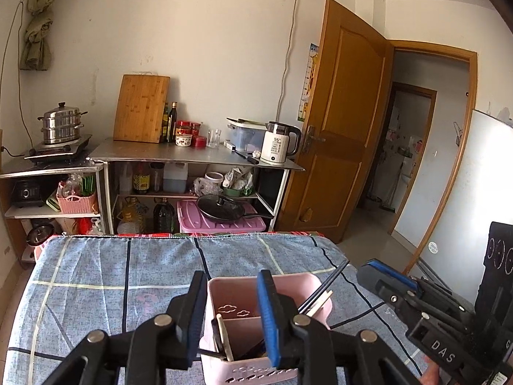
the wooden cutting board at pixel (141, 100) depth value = 118 cm
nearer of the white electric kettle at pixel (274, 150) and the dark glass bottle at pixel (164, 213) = the white electric kettle
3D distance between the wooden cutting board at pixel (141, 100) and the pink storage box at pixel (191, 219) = 82 cm
